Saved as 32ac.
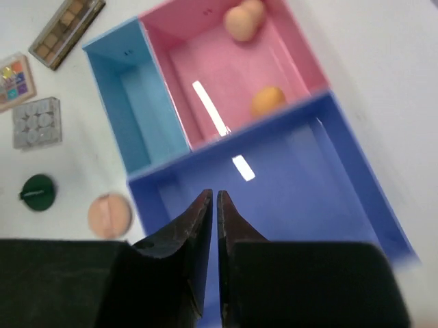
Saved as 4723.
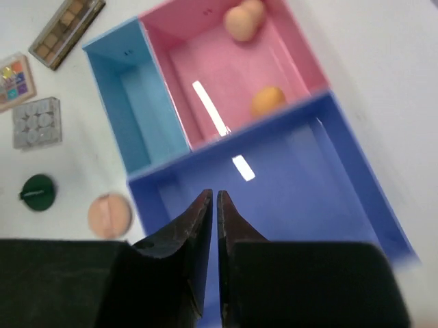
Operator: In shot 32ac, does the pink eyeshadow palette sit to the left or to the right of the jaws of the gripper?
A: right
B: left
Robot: B: left
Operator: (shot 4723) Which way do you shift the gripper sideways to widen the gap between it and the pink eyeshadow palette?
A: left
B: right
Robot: B: right
